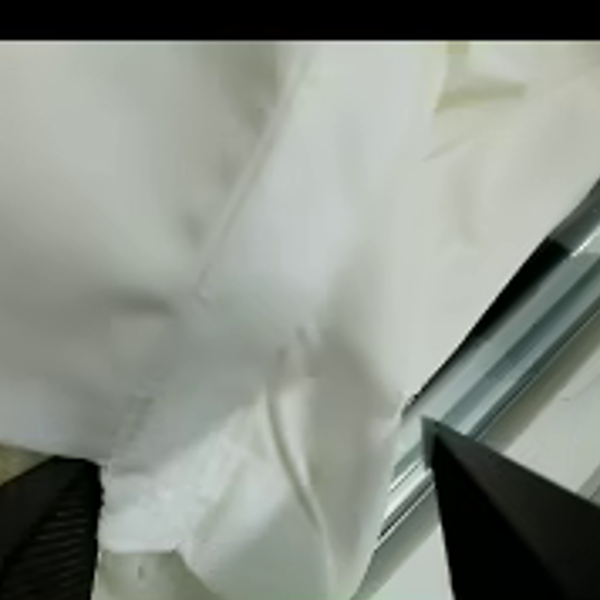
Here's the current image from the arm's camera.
If you measured straight from the spot at column 591, row 439 to the spot at column 571, row 453 with a ruler, what would you get? Answer in mm.
Answer: 15 millimetres.
What's the z-distance of the spot at column 594, row 446 from the camera? Answer in mm.
Answer: 379 millimetres.
Camera distance of the spot at column 571, row 453? Answer in mm.
Answer: 367 millimetres.
Judge whether the spot at column 591, row 439 lies more than 500 millimetres away from the camera.
Answer: No.
Would the spot at column 470, row 426 be more than 200 millimetres from the camera in this shot?
Answer: Yes.
From where this photo was taken, how far away is the spot at column 551, row 399? Answer in mm.
Answer: 348 millimetres.
how far is the spot at column 490, row 318 from the spot at column 497, row 311 in real life
Answer in mm.
Answer: 4 millimetres.
Give me the range from the camera to the spot at column 497, row 311. Answer in mm.
Answer: 310 millimetres.
